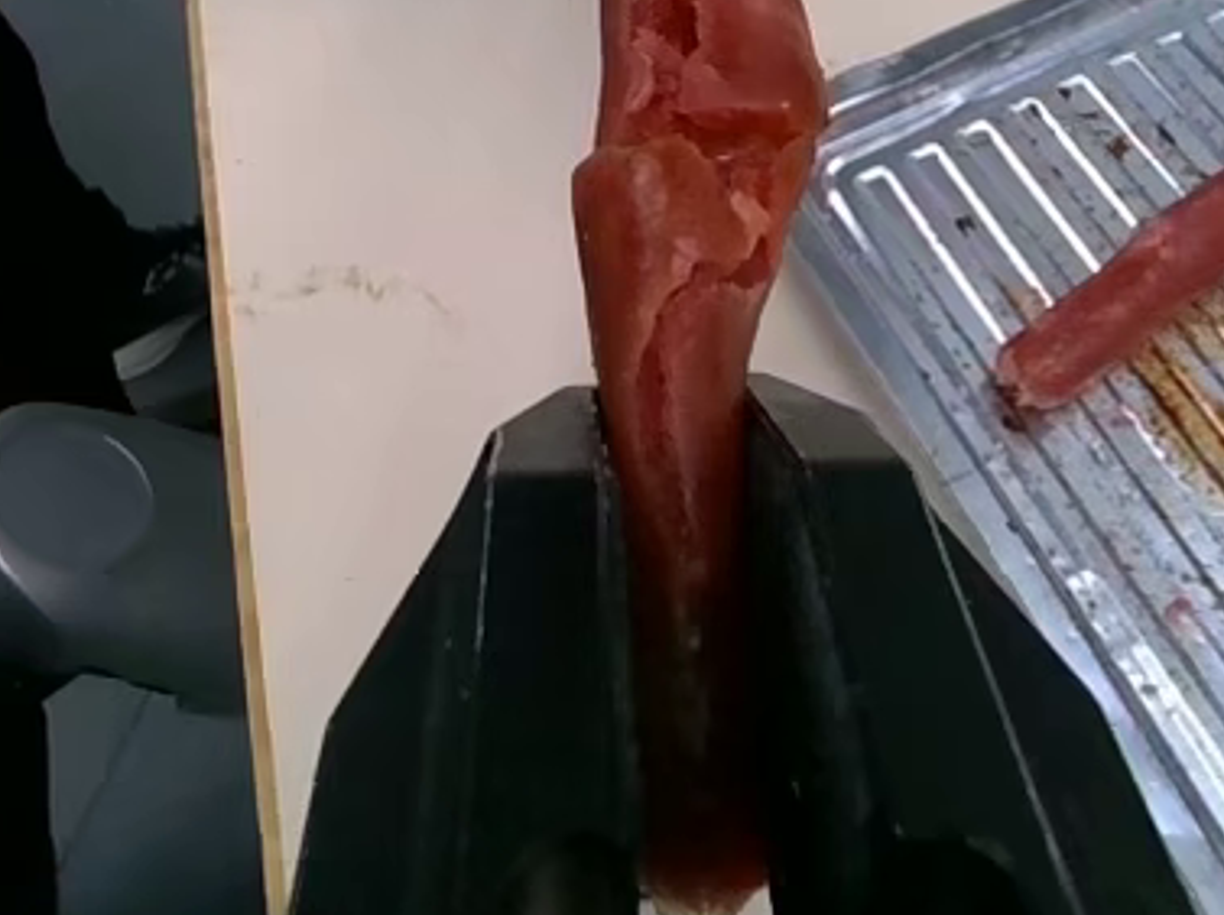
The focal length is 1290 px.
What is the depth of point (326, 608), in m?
0.254
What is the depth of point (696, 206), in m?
0.086
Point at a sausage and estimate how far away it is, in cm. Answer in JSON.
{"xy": [1180, 251], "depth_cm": 23.8}
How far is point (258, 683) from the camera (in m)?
0.247
